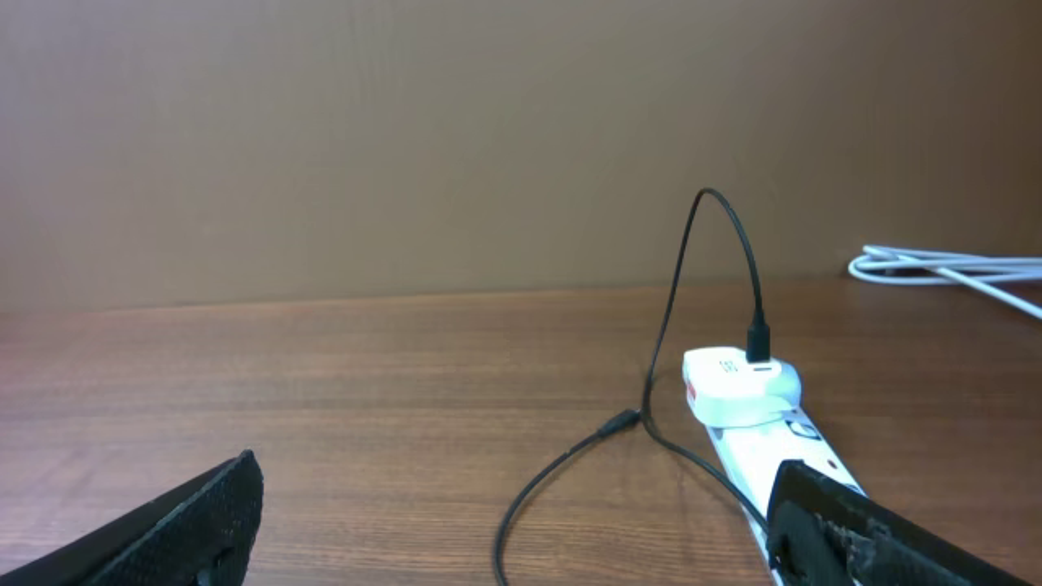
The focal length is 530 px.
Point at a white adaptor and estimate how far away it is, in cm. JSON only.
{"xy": [743, 396], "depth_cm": 33.1}
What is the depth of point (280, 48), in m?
0.553
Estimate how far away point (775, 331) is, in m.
0.497
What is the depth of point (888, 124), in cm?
52.7
